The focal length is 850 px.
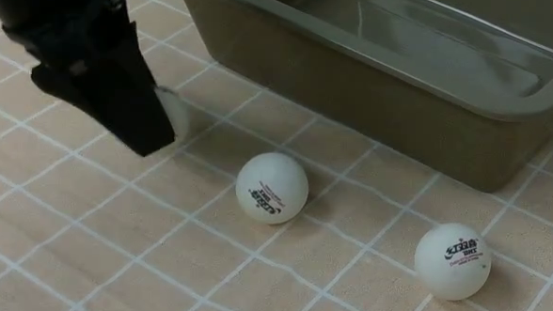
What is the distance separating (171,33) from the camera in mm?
651

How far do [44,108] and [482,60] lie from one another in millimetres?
298

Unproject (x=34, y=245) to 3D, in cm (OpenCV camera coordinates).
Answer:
(-12.9, 4.9, 49.2)

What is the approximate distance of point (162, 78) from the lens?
60.7 cm

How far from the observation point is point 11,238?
1.629ft

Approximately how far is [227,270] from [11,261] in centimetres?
11.3

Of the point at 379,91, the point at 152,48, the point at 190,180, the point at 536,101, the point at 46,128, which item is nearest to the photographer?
the point at 536,101

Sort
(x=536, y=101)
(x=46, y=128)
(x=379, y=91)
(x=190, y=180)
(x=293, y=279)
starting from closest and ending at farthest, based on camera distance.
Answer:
(x=536, y=101)
(x=293, y=279)
(x=379, y=91)
(x=190, y=180)
(x=46, y=128)

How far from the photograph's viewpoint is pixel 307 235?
0.482 m

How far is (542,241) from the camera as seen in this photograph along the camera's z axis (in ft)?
1.526

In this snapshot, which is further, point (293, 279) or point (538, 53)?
point (538, 53)

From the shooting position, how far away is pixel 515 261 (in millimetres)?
455

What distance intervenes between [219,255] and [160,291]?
3.7 centimetres

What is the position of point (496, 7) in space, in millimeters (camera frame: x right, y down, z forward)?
(164, -112, 626)

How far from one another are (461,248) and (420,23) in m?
0.273

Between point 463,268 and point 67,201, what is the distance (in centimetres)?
23.5

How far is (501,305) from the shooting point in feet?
1.420

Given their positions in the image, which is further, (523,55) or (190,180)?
(523,55)

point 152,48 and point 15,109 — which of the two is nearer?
point 15,109

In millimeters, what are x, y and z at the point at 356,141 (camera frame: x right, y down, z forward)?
(51, -9, 544)

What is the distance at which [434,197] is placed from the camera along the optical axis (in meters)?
0.499

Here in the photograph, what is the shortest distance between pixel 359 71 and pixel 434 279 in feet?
0.442

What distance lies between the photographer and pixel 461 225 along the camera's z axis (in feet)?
1.430
